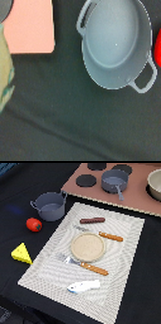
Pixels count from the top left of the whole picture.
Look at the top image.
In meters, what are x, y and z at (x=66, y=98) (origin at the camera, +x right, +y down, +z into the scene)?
(-0.035, 0.030, 0.371)

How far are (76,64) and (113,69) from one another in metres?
0.085

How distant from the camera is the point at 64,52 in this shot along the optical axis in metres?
0.341

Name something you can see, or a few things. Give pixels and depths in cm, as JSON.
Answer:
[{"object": "pink toy stove board", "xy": [28, 27], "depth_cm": 32.3}]

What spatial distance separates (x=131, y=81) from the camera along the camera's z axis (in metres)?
0.298

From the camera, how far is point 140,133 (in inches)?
15.23

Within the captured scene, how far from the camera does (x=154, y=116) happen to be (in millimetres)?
370

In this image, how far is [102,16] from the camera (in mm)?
318

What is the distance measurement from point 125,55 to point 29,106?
0.797 feet

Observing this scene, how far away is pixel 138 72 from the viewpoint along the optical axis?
0.297m

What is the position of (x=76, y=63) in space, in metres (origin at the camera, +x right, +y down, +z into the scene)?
(-0.010, -0.032, 0.347)

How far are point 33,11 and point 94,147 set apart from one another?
290 millimetres

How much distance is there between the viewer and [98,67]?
33.6 centimetres

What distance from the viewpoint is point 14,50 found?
0.333 meters

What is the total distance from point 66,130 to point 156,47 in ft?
0.837
